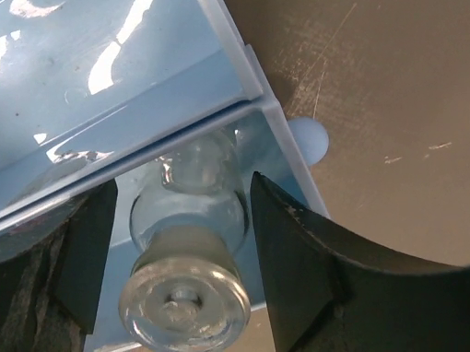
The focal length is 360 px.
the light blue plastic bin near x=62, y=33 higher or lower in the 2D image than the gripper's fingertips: higher
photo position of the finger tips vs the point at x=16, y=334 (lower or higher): higher
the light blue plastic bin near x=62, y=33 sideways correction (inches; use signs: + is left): 2
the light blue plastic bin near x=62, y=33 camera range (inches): 7
